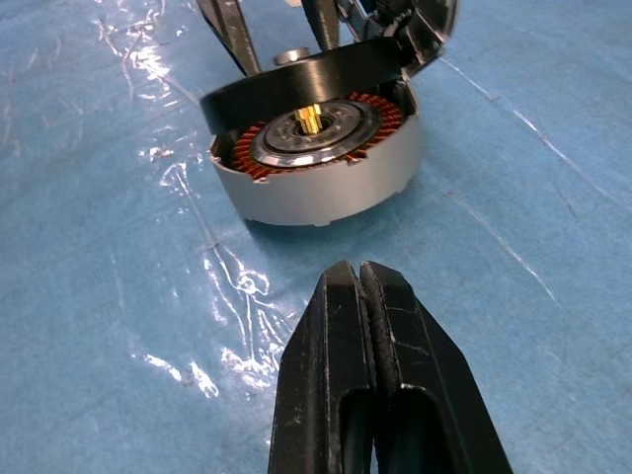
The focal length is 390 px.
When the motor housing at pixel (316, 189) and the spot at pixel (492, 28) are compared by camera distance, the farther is the spot at pixel (492, 28).
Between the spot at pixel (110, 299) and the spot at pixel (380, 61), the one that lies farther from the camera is the spot at pixel (110, 299).
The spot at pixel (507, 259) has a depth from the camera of 163 millimeters.
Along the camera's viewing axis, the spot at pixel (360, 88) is 138 millimeters out.
